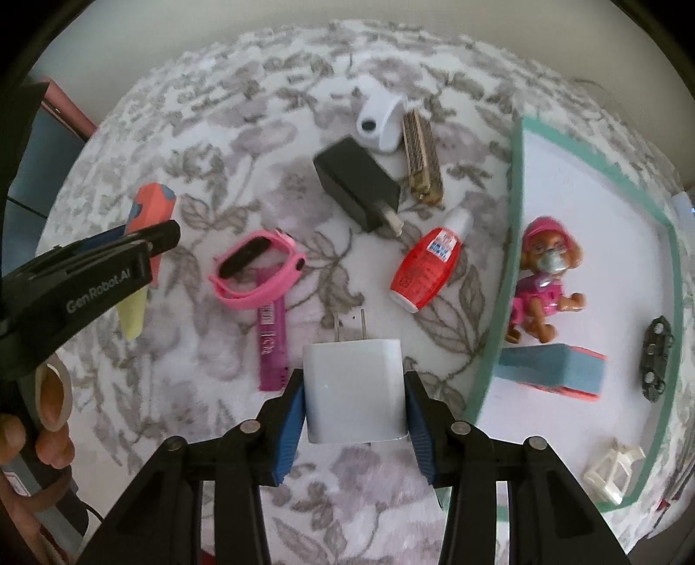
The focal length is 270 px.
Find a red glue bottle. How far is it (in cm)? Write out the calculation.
Position in the image: (428, 265)
Opposite edges: (416, 244), (452, 271)
Size in pixels = sqrt((452 - 416)^2 + (271 - 244)^2) = 45 px
Real size: about 2.6 cm
Distance = focal length * real size / size in pixels = 270 * 2.6 / 45 = 15.6 cm
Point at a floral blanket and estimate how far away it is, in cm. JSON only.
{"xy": [230, 124], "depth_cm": 21.2}
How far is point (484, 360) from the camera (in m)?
0.143
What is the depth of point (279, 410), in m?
0.084
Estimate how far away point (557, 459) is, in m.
0.052
